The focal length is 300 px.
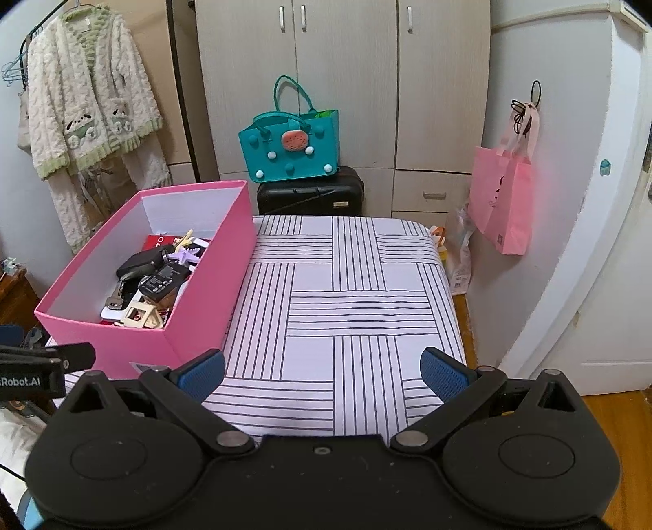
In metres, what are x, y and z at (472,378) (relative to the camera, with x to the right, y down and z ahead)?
(0.049, 0.032, 0.086)

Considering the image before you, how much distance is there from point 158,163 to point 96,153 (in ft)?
1.32

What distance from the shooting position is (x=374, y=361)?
325 mm

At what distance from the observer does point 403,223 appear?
54.1 centimetres

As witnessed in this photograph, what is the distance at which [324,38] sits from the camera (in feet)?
2.62

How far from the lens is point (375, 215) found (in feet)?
4.20

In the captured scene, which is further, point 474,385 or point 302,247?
point 302,247

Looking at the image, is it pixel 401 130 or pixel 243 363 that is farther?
pixel 401 130

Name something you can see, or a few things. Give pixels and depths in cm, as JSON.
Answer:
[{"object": "pink bag", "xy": [503, 200], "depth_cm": 73.3}, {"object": "box", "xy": [204, 277], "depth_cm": 29.6}, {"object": "black suitcase", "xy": [310, 192], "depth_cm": 97.4}, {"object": "teal bag", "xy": [291, 149], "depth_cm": 89.8}]

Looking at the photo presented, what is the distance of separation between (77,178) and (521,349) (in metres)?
1.67

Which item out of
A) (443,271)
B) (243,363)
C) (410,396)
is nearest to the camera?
(410,396)

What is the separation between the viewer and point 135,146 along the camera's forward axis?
992 mm

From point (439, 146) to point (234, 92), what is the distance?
812 millimetres

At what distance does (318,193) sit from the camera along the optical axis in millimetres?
976

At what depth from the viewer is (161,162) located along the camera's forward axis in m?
1.20

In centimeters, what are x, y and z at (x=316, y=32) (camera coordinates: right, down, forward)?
(-1.9, -85.8, 78.2)

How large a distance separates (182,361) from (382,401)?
19.8 cm

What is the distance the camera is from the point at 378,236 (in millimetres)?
509
